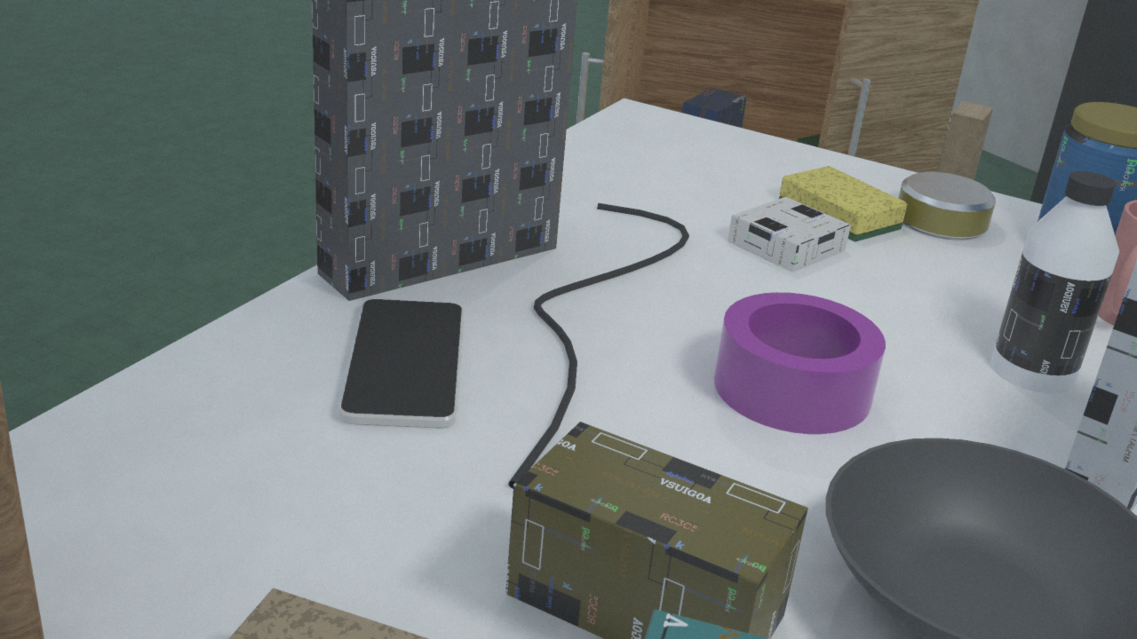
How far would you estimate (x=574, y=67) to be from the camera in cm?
454.3

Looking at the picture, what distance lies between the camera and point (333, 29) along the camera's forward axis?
81.6 cm

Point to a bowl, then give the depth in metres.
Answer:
(985, 542), 0.700 metres

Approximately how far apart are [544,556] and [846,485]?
0.614 feet

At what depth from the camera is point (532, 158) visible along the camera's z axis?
3.113ft

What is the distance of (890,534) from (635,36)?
4.812 feet

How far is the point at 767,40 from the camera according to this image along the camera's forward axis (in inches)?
86.58

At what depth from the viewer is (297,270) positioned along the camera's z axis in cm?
291.8

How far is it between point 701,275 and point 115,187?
8.675 feet

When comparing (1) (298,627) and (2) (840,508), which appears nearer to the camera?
(1) (298,627)

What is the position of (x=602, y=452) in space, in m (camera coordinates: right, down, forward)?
(0.018, 0.069, 0.629)

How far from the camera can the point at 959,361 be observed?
896 mm

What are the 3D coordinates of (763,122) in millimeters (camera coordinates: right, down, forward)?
(367, -370, 2272)

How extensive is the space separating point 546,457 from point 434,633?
10.4cm

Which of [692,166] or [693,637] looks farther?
[692,166]

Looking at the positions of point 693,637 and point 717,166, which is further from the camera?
point 717,166

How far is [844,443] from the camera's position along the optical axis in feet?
2.583

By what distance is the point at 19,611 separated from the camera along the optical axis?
0.537 metres
